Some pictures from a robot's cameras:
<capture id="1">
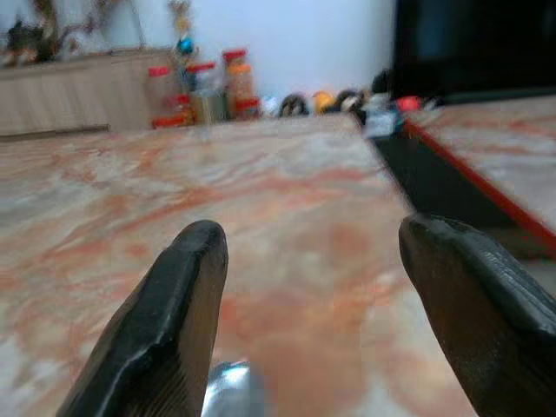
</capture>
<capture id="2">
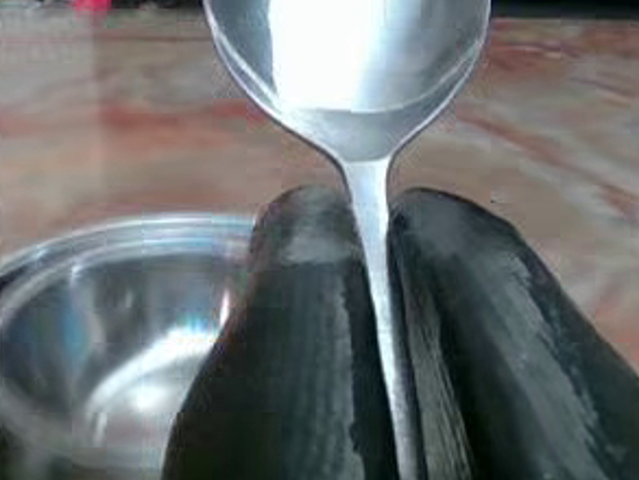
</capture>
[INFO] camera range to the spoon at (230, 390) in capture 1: 0.164 m
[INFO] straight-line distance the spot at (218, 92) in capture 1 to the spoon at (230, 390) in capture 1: 1.080 m
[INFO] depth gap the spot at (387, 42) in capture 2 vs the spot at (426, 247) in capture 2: 0.039 m
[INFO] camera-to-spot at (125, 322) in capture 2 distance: 0.289 m
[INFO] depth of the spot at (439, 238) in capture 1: 0.079 m
